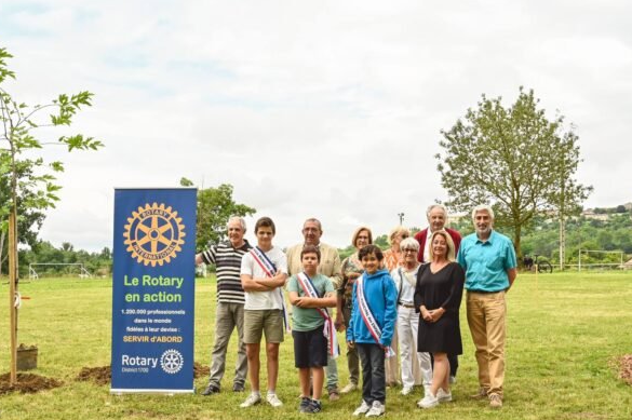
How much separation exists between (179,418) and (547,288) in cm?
2398

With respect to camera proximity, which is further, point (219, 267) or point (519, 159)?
point (519, 159)

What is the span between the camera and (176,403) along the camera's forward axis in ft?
25.5

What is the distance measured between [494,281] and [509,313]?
436 inches

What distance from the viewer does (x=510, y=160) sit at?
154 feet

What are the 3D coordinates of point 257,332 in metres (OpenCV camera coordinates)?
(-0.61, 1.28, 7.63)

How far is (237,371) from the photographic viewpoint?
28.0 feet

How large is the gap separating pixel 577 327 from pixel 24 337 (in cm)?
1104

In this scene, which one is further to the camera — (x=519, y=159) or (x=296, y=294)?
(x=519, y=159)

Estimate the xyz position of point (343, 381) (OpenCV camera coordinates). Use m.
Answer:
(0.35, 2.21, 9.33)

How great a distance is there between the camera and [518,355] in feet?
36.2

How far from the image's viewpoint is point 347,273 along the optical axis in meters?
8.17

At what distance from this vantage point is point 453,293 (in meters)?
7.42

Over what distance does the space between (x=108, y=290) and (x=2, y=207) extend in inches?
1026

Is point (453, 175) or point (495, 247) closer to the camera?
point (495, 247)

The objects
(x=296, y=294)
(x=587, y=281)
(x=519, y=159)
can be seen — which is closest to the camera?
(x=296, y=294)

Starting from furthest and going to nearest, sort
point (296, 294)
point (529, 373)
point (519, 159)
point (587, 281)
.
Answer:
point (519, 159), point (587, 281), point (529, 373), point (296, 294)

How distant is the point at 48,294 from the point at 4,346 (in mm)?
19340

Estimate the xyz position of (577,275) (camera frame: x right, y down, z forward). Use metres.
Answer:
(14.35, 3.62, 39.94)

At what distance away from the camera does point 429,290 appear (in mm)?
7535

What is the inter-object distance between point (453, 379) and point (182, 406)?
3268 mm

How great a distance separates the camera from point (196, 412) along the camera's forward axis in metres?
7.30

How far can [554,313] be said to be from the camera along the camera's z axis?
18.0m
